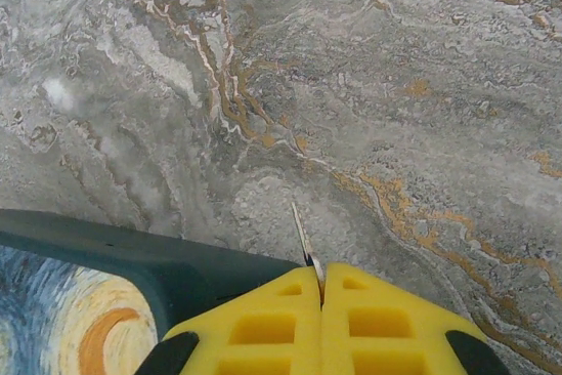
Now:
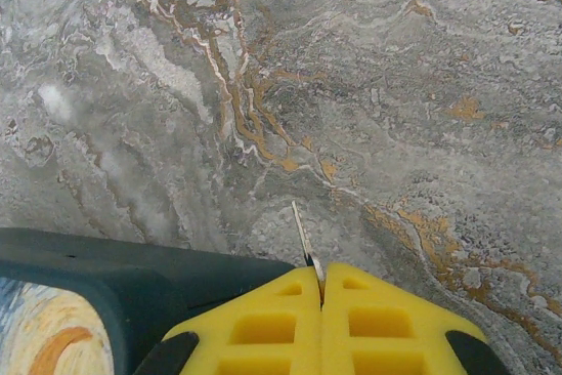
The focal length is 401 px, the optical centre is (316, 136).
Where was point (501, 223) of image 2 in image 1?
[444, 182]
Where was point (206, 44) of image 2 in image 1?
[196, 39]
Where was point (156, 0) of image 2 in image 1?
[152, 1]
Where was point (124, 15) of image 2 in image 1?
[123, 15]
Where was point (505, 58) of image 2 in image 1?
[449, 45]
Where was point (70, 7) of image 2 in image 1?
[73, 9]
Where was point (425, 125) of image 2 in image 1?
[383, 102]
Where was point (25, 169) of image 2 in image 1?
[29, 155]
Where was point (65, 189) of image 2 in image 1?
[67, 171]
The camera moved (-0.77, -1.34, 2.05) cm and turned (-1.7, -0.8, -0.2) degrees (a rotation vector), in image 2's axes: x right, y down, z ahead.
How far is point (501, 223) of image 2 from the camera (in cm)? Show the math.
In image 1: (444, 182)
Lens distortion: small
Corrected for the turn = (444, 182) rotated by (1.7, 0.8, 0.2) degrees = (450, 171)
Shift in y = 171 - 223 = -52 px
Pixels from centre = 171 - 136 = 35 px
Depth = (focal length * move down - pixels from centre * move ahead) / shift = (401 * (-1.34) - 35 * 2.05) / (-52) = (-537.34 - 71.75) / (-52) = -609.09 / (-52) = 11.7 cm
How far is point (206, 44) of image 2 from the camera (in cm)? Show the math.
In image 1: (196, 39)
Lens distortion: small
Corrected for the turn = (196, 39) rotated by (1.7, 0.8, 0.2) degrees = (202, 26)
Shift in y = 26 - 44 = -18 px
Pixels from centre = 26 - 136 = -110 px
Depth = (focal length * move down - pixels from centre * move ahead) / shift = (401 * (-1.34) - (-110) * 2.05) / (-18) = (-537.34 - (-225.5)) / (-18) = -311.84 / (-18) = 17.3 cm
